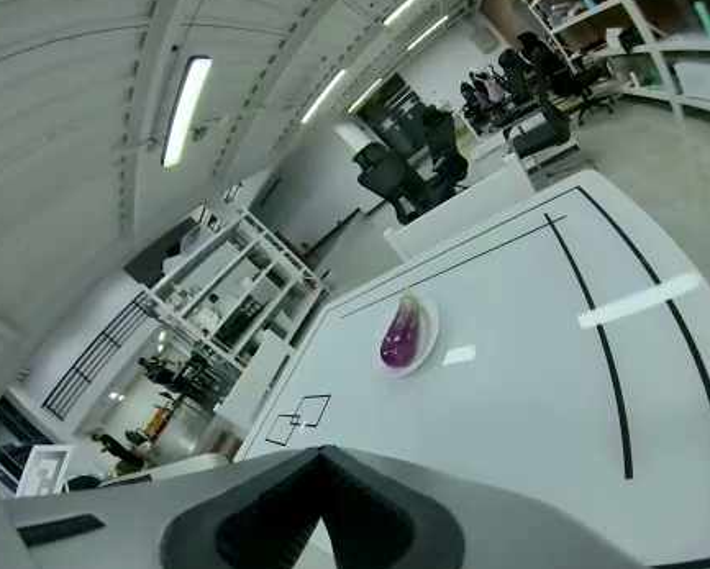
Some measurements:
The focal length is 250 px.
### Which has the larger depth value, the spot at pixel (407, 436) or the eggplant at (400, 336)?
the eggplant at (400, 336)

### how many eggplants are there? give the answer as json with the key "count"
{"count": 1}

### Calculate the distance from the eggplant at (400, 336) to the spot at pixel (215, 107). A rough figure will do.
around 336 cm

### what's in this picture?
a tilted wide-angle view from a gripper over a white table with a purple eggplant on a white plate, with black office chairs and white shelves in the room behind.

### Is the spot at pixel (414, 281) more distant from the camera than 40 cm?
yep

### Tell me the distance between the camera and the spot at pixel (464, 225). A rough figure will do.
around 56 cm

